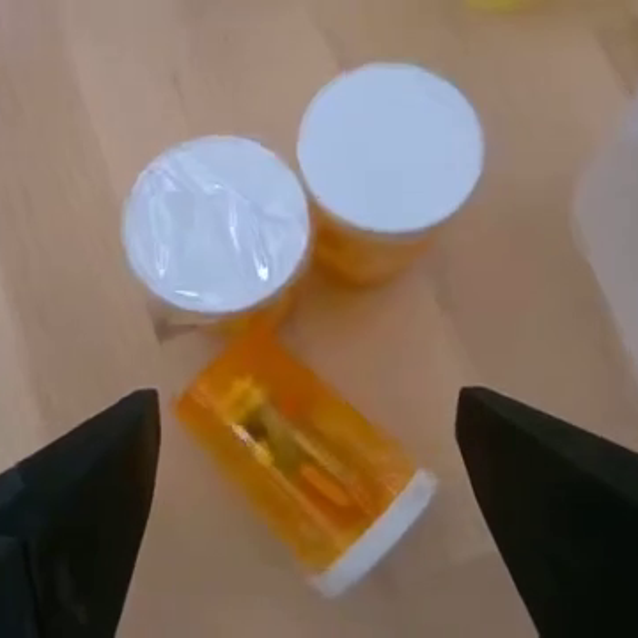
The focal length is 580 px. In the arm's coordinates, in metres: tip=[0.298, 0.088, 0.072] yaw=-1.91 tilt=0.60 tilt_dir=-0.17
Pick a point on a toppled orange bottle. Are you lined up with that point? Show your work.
Toppled orange bottle: pixel (303, 456)
Going straight down, the gripper lands at: (319, 427)
Gap right in the image ≈ -0.005 m
Gap up in the image ≈ -0.007 m
Image right, in the arm's axes = (cos(yaw), sin(yaw)) = (cos(-1.91), sin(-1.91)) = (-0.333, -0.943)
Image up, in the arm's axes = (-sin(yaw), cos(yaw)) = (0.943, -0.333)
Move = gap right × image right + gap up × image up = -0.005 × (-0.333, -0.943) + (-0.007) × (0.943, -0.333) = (-0.005, 0.007) m
Target = tip + move = (0.298, 0.088) + (-0.005, 0.007) = (0.293, 0.095) m
Length of the move = √((-0.005)² + 0.007²) = 0.009 m
Lined up (within 0.02 m)? 0.009 < 0.02, so yes
